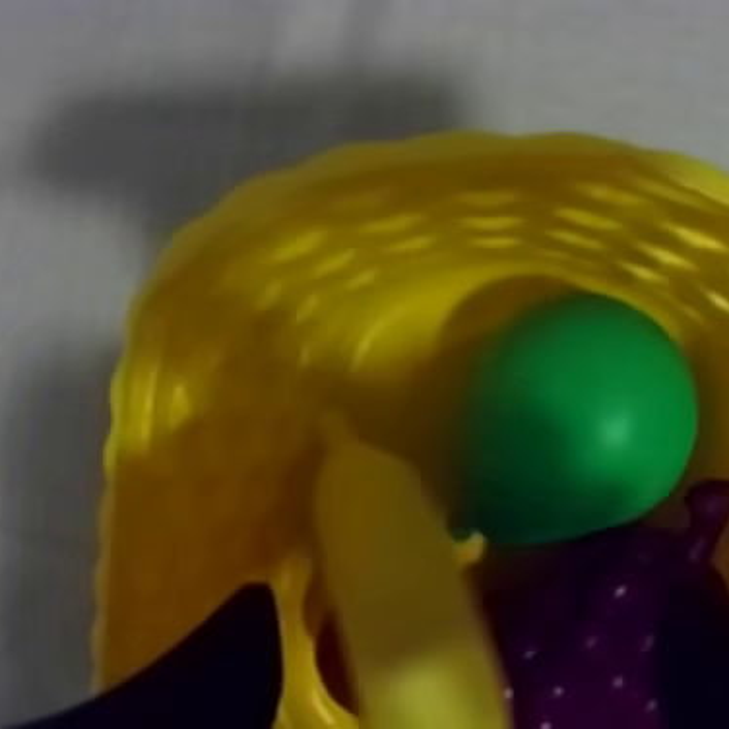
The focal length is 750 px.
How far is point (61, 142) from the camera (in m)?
0.262
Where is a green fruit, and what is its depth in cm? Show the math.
Position in the image: (580, 413)
Edges: (571, 538), (592, 295)
Size in pixels = √((592 − 571)² + (538 − 295)²) = 244 px
Actual size ≈ 7.1 cm
Distance = focal length × actual size / size in pixels = 750 × 7.1 / 244 = 21.8 cm
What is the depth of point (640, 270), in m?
0.204
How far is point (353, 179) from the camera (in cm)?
16.0
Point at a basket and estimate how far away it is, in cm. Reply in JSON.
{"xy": [332, 289], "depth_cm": 20.7}
